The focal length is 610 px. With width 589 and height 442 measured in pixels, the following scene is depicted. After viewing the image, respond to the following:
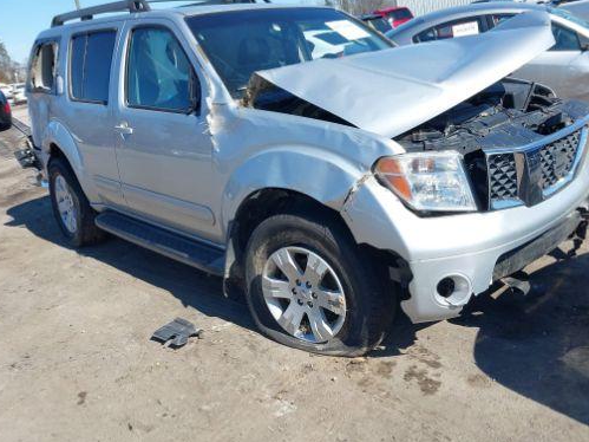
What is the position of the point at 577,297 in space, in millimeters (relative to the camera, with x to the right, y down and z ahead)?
(1710, 460, 3645)

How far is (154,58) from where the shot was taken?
4.15 metres

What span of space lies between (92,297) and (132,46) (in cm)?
188

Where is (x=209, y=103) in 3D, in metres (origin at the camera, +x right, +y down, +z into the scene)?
(-0.49, -0.68, 3.56)

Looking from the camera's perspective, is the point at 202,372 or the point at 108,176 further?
the point at 108,176

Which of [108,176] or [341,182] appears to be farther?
[108,176]

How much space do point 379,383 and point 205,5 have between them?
2919 mm

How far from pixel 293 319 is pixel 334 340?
272 millimetres

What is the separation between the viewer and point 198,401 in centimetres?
316

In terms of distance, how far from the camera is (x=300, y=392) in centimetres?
309

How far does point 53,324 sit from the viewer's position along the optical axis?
4292 mm

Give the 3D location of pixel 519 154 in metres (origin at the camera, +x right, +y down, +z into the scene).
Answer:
(1.08, -0.32, 2.92)

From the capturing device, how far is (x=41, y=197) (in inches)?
323

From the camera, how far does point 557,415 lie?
2688 mm

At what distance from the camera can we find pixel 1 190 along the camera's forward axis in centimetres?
890

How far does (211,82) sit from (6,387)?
7.01 feet

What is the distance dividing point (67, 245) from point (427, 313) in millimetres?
4282

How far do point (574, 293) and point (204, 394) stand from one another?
2.28 metres

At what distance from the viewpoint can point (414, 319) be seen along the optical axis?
293 cm

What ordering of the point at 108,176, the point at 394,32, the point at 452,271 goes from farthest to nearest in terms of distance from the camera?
the point at 394,32 > the point at 108,176 > the point at 452,271

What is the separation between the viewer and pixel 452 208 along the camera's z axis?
280 cm

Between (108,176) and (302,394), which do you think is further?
(108,176)

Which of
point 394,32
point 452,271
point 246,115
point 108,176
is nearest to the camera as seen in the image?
point 452,271
